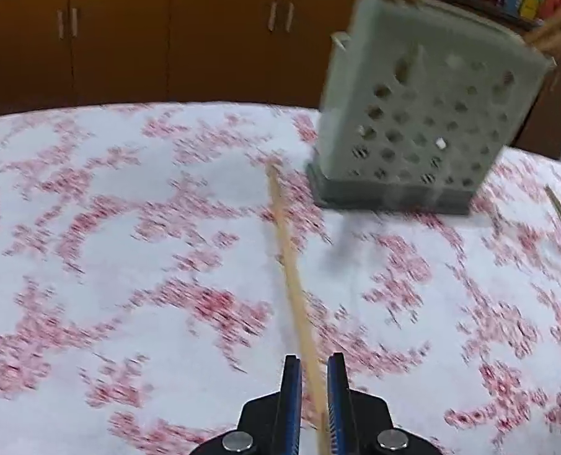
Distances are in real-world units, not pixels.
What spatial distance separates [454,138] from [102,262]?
0.227m

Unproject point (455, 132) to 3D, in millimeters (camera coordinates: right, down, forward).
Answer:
(111, -64, 223)

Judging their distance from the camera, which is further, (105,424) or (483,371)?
(483,371)

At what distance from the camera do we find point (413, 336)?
18.6 cm

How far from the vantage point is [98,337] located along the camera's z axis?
0.540 ft

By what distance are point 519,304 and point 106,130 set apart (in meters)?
0.344

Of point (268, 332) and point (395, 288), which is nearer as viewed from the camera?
point (268, 332)

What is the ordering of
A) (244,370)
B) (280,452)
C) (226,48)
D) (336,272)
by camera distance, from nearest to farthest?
1. (280,452)
2. (244,370)
3. (336,272)
4. (226,48)

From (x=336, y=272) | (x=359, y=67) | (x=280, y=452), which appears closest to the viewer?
(x=280, y=452)

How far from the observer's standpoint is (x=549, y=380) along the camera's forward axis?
170 mm

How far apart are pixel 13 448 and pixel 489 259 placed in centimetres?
30.4

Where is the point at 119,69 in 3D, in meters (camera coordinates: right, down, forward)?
(-0.597, -0.591, 1.240)

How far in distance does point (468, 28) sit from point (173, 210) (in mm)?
205

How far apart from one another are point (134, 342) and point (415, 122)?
19.7 cm

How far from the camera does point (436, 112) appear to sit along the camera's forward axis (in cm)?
21.1

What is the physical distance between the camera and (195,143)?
0.296m

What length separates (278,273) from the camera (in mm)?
209

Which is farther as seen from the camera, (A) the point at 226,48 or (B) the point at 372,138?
(A) the point at 226,48

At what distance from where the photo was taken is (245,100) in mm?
1403

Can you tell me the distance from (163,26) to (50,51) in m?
0.449

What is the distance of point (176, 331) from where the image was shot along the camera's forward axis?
0.569 feet

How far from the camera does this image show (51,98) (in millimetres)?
1253

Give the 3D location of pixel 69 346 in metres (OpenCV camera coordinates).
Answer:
(-0.103, 0.054, 0.158)
